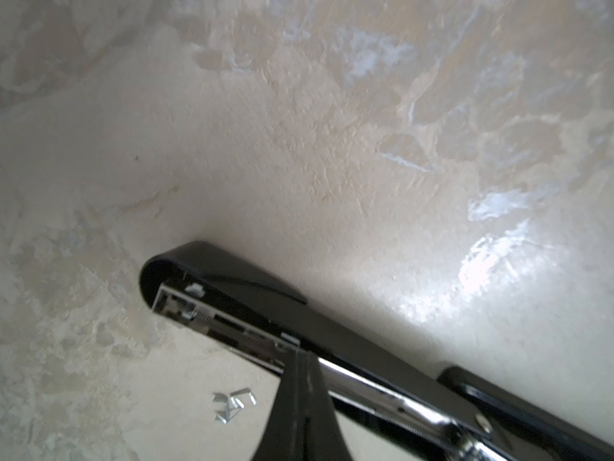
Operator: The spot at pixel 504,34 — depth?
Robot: 87 mm.
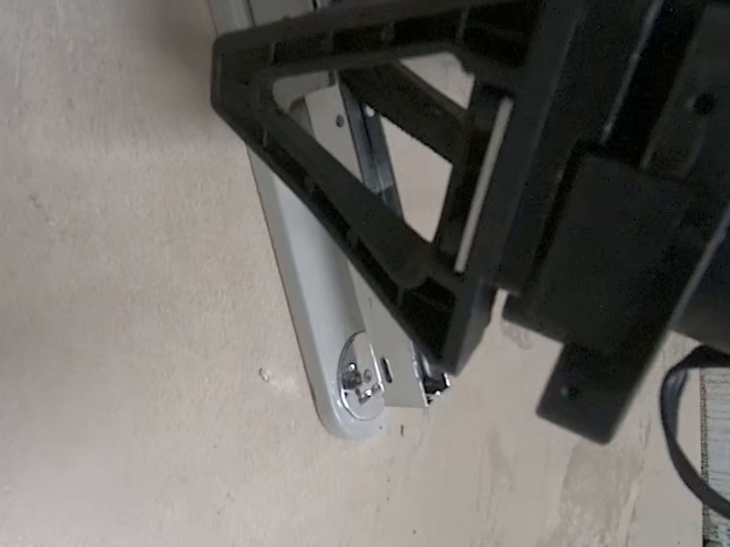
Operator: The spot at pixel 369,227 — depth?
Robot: 141 mm.
